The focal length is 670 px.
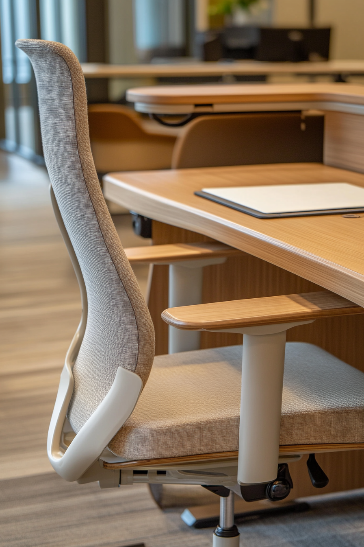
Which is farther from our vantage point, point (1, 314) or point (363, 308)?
point (1, 314)

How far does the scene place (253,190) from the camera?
141 centimetres

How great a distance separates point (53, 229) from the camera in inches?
186

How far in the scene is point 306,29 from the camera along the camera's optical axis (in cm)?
495

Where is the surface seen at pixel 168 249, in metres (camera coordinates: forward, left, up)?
(1.31, 0.03, 0.05)

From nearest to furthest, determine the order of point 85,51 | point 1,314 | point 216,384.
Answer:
point 216,384
point 1,314
point 85,51

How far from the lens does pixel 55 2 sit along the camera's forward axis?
6930 millimetres

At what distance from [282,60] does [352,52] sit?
3.47 m

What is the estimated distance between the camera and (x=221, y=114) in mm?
1928

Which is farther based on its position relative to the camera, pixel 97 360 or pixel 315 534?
pixel 315 534

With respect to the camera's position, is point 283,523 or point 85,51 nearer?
point 283,523

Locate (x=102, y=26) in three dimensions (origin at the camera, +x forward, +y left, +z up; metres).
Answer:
(6.83, 0.81, 2.50)

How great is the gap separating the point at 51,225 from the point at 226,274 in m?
3.40

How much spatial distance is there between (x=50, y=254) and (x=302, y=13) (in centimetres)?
538

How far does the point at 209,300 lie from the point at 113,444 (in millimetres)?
753

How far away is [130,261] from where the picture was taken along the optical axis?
4.03 ft

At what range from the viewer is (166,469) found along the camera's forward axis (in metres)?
0.93

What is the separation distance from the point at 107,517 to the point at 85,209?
965mm

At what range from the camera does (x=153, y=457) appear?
3.03ft

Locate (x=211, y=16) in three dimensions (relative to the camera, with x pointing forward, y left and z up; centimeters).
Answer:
(791, -35, 301)

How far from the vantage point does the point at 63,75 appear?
0.82 metres

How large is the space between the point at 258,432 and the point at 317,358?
327mm

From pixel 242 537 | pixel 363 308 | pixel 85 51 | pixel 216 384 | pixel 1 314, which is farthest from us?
pixel 85 51
